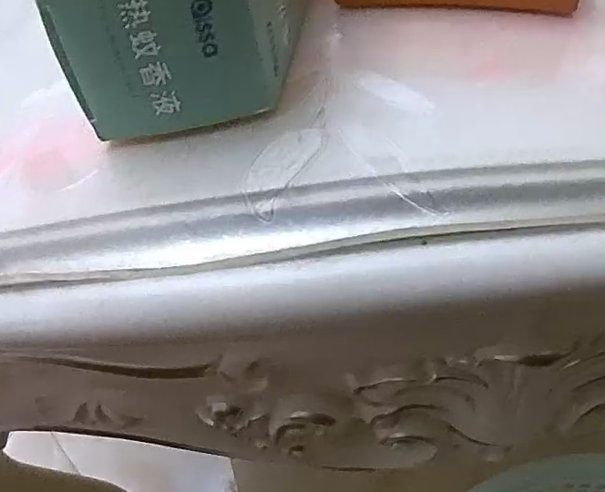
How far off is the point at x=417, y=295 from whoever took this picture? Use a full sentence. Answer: The distance between the lens and the point at x=417, y=295 is 105 millimeters.
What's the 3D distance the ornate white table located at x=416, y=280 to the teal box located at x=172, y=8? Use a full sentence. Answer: Going straight from the ornate white table located at x=416, y=280 to the teal box located at x=172, y=8 covers 74 millimeters.
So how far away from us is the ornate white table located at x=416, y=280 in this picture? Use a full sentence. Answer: The ornate white table located at x=416, y=280 lies at roughly 104 millimeters from the camera.
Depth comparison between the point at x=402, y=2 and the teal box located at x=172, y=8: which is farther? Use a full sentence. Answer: From the camera's viewpoint, the farther of the point at x=402, y=2 and the teal box located at x=172, y=8 is the point at x=402, y=2.
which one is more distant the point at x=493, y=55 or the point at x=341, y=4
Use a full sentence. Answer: Between the point at x=493, y=55 and the point at x=341, y=4, the object deeper in the scene is the point at x=341, y=4.
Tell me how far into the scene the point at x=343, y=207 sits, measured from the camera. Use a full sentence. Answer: The z-distance from the camera to the point at x=343, y=207 is 108 millimeters.
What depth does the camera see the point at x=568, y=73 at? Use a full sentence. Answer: The depth of the point at x=568, y=73 is 123 millimeters.
